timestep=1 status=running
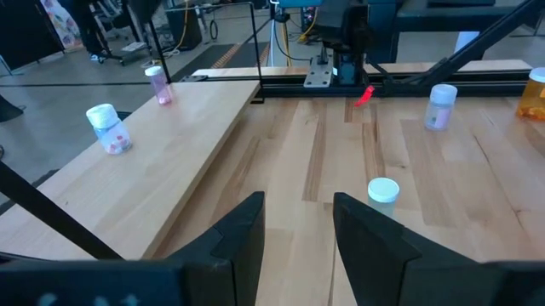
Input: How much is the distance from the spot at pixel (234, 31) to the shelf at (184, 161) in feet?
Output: about 15.0 ft
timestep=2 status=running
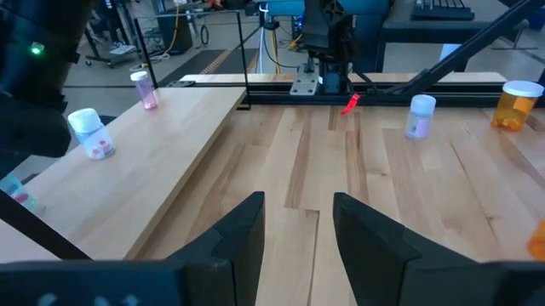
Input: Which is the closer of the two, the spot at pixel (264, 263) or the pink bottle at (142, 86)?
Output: the spot at pixel (264, 263)
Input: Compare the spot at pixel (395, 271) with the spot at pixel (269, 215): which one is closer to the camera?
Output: the spot at pixel (395, 271)
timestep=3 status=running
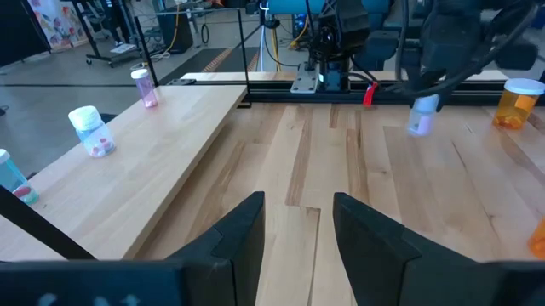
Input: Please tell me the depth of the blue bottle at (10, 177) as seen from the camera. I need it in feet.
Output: about 0.9 ft
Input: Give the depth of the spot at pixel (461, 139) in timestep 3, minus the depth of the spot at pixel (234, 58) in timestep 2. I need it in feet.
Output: -9.9 ft
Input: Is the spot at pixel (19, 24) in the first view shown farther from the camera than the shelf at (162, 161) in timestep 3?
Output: yes
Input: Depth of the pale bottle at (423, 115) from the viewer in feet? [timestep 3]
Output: about 1.3 ft
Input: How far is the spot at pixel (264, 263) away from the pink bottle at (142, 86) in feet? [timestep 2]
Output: about 1.2 ft
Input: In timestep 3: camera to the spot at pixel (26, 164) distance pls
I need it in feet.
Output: about 6.4 ft
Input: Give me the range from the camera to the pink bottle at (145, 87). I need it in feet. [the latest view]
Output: about 1.5 ft
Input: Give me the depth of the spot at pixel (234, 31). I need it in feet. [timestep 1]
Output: about 14.4 ft
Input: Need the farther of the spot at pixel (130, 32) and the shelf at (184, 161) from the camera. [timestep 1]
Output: the spot at pixel (130, 32)
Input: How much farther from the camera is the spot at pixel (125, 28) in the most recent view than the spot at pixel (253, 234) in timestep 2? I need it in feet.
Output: 13.0 ft
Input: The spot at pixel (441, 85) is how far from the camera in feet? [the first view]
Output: about 1.3 ft
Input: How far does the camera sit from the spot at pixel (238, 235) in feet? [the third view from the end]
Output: about 0.2 ft
